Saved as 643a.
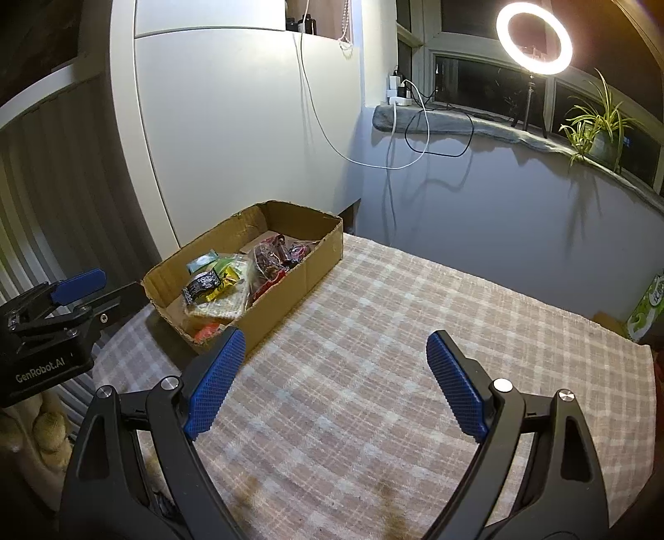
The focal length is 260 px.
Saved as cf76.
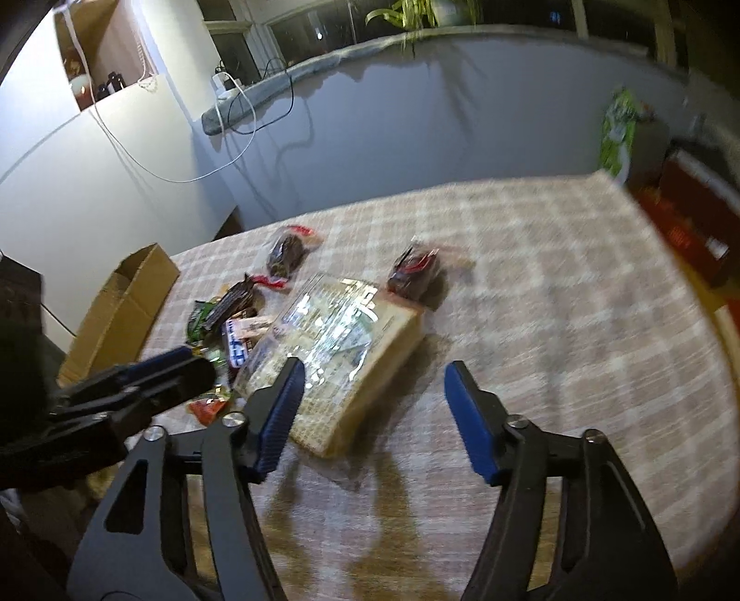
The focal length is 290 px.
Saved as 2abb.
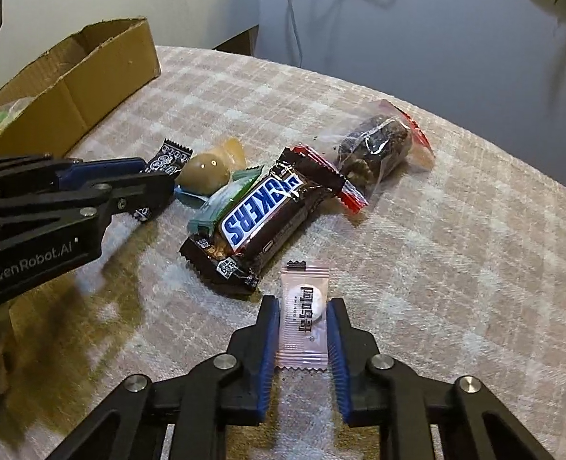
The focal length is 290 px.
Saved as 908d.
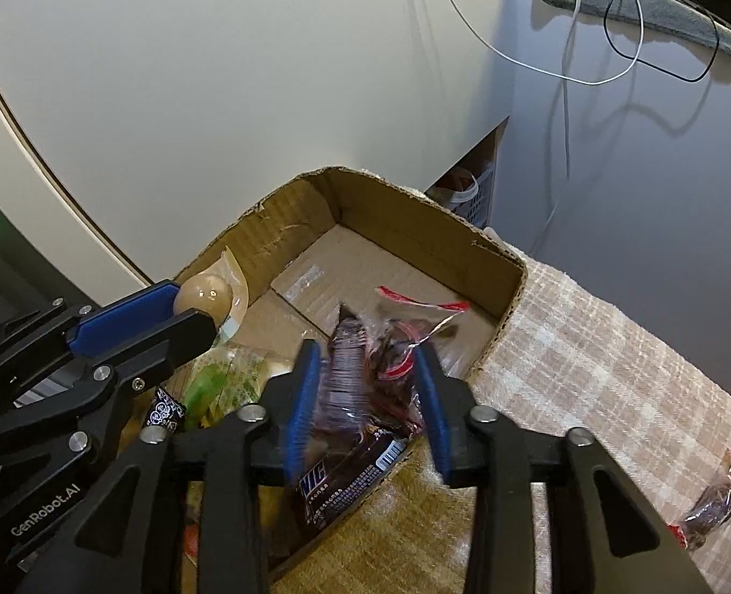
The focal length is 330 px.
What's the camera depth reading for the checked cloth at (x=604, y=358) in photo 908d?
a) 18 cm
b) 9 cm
a
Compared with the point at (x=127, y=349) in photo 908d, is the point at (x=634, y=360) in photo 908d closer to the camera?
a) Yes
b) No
b
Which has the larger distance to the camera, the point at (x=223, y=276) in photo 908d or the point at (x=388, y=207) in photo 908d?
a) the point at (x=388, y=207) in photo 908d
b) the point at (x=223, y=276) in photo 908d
a
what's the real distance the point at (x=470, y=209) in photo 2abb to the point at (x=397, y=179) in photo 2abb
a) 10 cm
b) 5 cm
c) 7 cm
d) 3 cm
b
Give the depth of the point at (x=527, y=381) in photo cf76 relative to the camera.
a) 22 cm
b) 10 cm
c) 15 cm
c
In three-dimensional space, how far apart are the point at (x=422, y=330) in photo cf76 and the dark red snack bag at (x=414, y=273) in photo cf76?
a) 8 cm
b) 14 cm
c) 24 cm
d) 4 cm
d
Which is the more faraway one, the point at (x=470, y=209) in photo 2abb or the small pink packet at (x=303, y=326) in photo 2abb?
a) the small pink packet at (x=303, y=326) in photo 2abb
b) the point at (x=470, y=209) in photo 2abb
b
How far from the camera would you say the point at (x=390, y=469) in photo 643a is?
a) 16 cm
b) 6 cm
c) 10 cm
a
